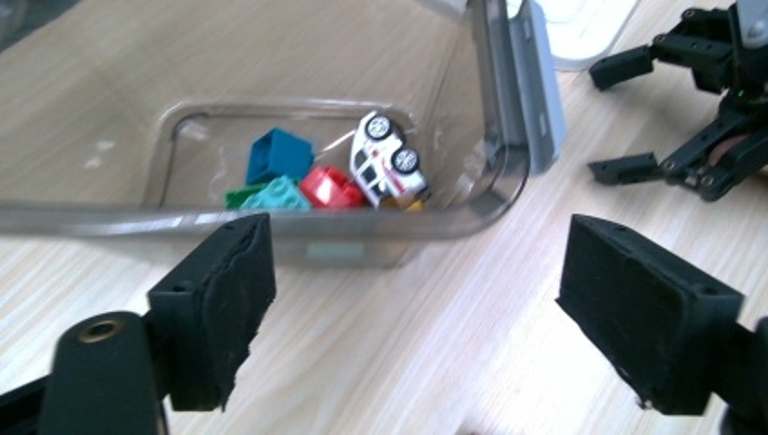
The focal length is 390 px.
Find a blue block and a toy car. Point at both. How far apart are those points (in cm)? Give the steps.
Blue block: at (276, 158), depth ≈ 24.6 cm
Toy car: at (390, 167), depth ≈ 23.8 cm
Difference in the image plane ≈ 7.1 cm
Depth difference = 24.6 - 23.8 = 0.8 cm
Straight-line distance = sqrt(difference in the image plane^2 + depth difference^2) = sqrt(7.1^2 + 0.8^2) = 7.1 cm
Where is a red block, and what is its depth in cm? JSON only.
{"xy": [330, 191], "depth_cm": 22.8}
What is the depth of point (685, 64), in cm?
27.1
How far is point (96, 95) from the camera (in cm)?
23.6
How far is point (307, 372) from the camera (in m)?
0.24
